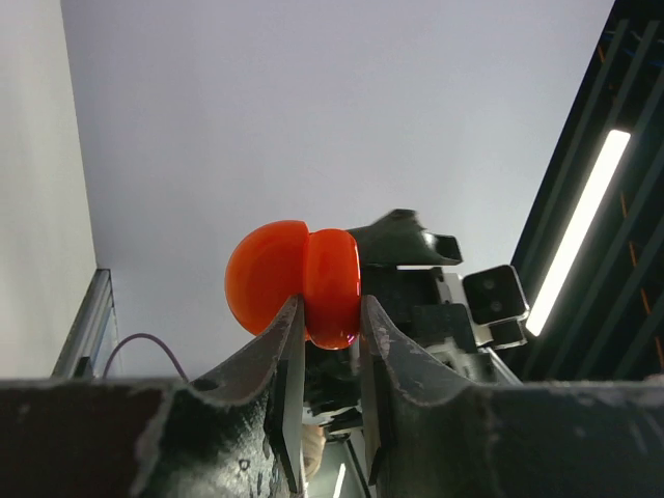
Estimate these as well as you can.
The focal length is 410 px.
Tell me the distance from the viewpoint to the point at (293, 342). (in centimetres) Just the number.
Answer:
9.7
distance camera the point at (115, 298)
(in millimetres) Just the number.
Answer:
747
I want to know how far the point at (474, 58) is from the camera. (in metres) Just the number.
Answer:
0.735
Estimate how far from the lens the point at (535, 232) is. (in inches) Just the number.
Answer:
98.1
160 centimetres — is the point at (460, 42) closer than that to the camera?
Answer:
Yes
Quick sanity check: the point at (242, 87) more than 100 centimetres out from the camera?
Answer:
No
